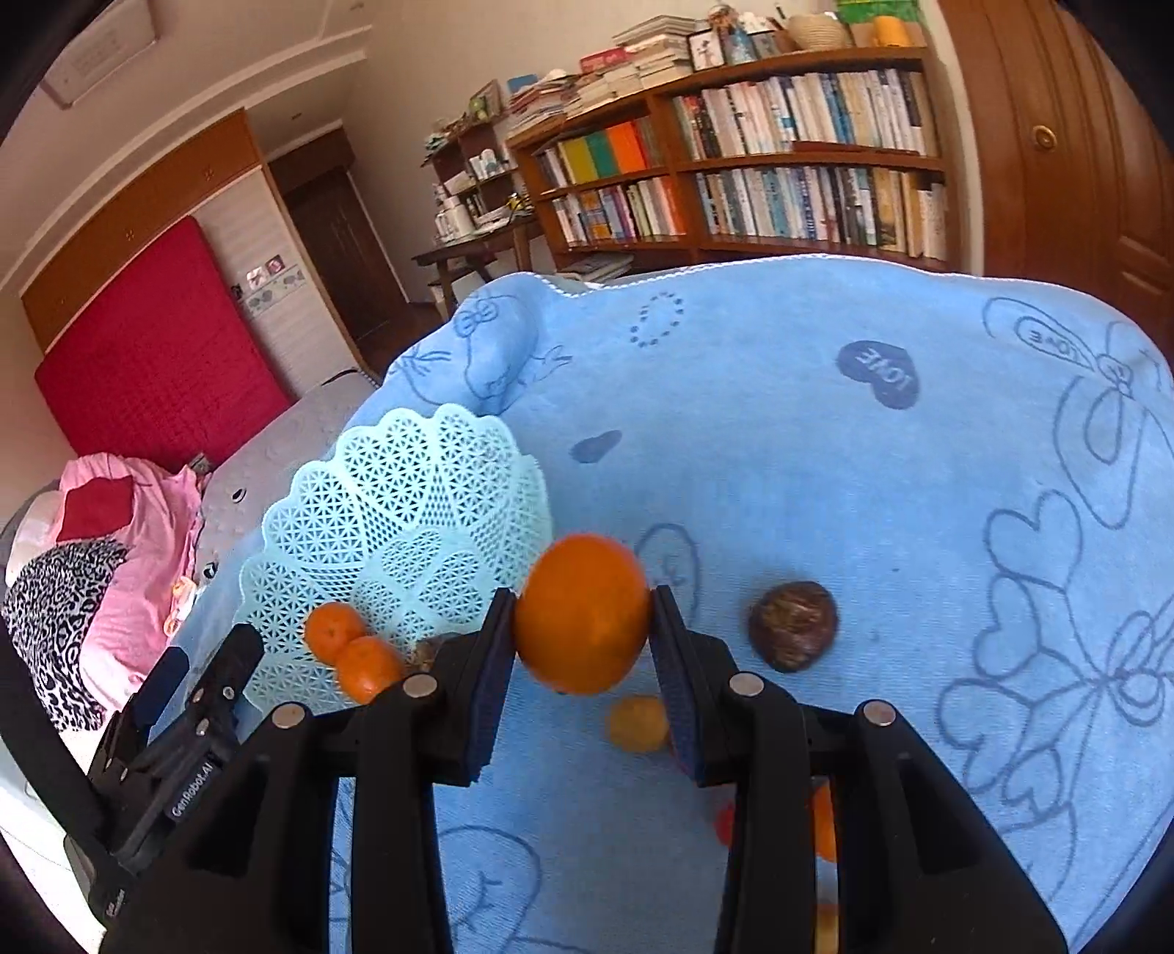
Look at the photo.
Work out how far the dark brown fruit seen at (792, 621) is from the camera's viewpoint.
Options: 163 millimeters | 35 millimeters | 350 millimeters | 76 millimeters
163 millimeters
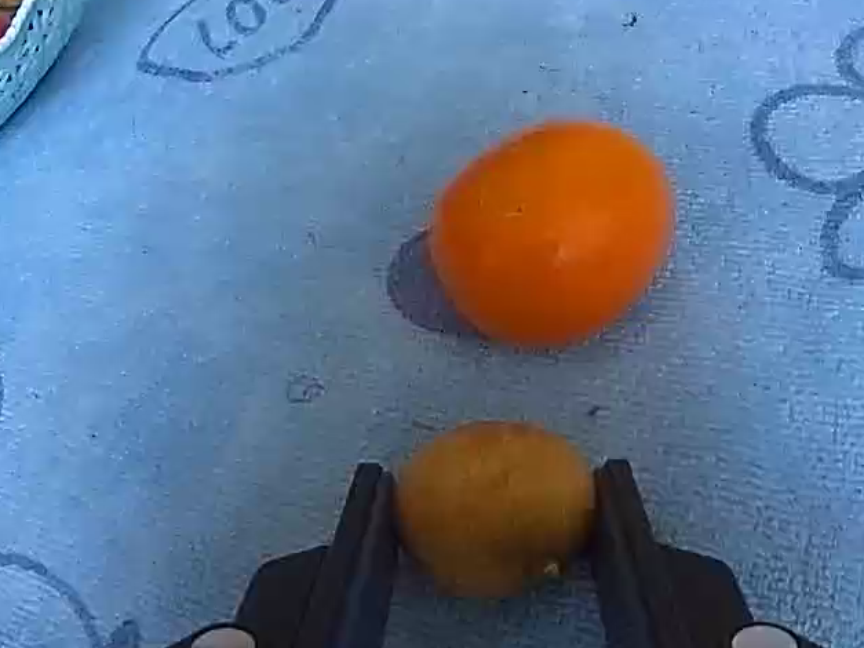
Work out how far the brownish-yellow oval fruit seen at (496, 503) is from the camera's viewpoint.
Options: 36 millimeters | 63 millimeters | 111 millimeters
111 millimeters
